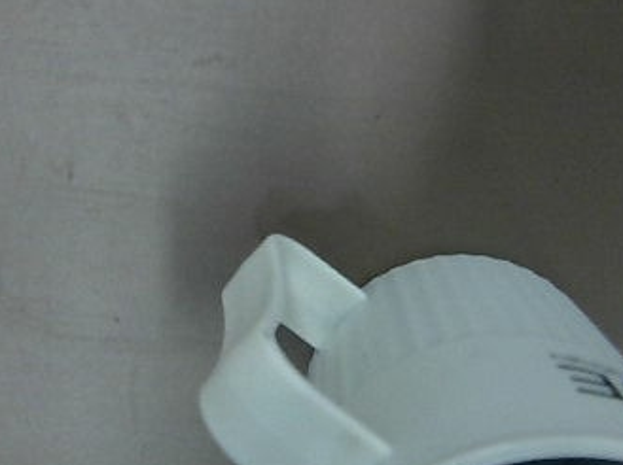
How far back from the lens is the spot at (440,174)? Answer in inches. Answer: The camera is 8.5 in from the spot at (440,174).
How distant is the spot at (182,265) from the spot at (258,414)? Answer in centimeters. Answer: approx 8.0 cm
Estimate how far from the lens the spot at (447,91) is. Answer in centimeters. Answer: It's 20.8 cm away.
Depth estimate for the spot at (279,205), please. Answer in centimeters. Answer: Close to 21.6 cm.
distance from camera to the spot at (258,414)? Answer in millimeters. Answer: Around 147 mm.
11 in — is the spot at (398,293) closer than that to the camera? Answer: Yep
